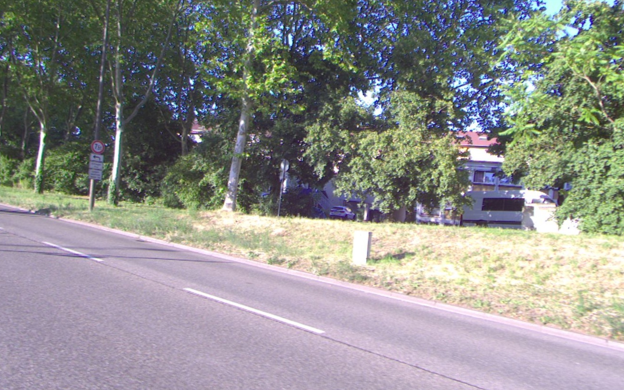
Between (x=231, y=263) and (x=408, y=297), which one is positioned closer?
(x=408, y=297)

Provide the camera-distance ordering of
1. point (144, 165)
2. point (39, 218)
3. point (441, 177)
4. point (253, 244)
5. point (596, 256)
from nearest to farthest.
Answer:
1. point (596, 256)
2. point (253, 244)
3. point (39, 218)
4. point (441, 177)
5. point (144, 165)

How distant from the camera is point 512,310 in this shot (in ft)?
27.1

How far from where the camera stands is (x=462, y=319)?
799 cm

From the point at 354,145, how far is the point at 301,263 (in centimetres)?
1003

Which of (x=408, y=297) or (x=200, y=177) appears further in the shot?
(x=200, y=177)

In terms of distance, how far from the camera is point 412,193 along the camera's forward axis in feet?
69.4

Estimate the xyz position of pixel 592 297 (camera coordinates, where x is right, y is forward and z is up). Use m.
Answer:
(5.15, 8.19, -1.80)

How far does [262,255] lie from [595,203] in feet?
41.7

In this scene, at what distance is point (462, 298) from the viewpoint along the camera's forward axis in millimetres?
8879

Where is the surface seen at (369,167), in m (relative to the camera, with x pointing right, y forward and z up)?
(2.54, 20.68, 1.17)

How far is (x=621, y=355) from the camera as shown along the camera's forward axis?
6507 mm

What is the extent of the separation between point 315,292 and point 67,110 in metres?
52.2

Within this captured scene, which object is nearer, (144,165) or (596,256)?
(596,256)

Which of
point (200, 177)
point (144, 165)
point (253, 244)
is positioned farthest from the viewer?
point (144, 165)

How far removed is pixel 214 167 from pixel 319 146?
8.88m

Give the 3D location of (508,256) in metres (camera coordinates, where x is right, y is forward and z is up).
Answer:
(5.14, 11.84, -1.55)

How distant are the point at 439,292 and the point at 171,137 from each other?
34090 mm

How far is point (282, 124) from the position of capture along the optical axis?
86.6ft

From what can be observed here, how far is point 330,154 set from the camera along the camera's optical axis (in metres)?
21.1

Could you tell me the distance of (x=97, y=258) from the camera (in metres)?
10.3

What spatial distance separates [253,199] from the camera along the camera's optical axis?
3305 centimetres

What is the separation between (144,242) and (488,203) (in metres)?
21.0
